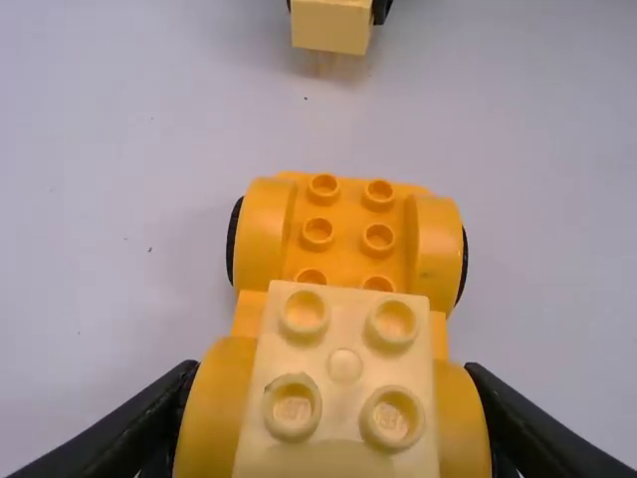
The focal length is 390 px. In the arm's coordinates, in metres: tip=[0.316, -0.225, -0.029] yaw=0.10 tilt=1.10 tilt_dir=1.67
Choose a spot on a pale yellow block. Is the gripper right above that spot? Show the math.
Pale yellow block: pixel (341, 405)
Going straight down, the gripper lands at: (329, 383)
Error right in the image ≈ 0.002 m
Error up in the image ≈ -0.012 m
Image right, in the arm's axes = (cos(yaw), sin(yaw)) = (cos(0.10), sin(0.10)) = (0.995, 0.100)
Image up, in the arm's axes = (-sin(yaw), cos(yaw)) = (-0.100, 0.995)
Move = error right * image right + error up * image up = 0.002 * (0.995, 0.100) + (-0.012) * (-0.100, 0.995) = (0.003, -0.012) m
Goal = tip + move = (0.316, -0.225) + (0.003, -0.012) = (0.319, -0.237) m
Distance to move = sqrt(0.003^2 + (-0.012)^2) = 0.012 m
Lined up (within 0.02 m)? 0.012 < 0.02, so yes
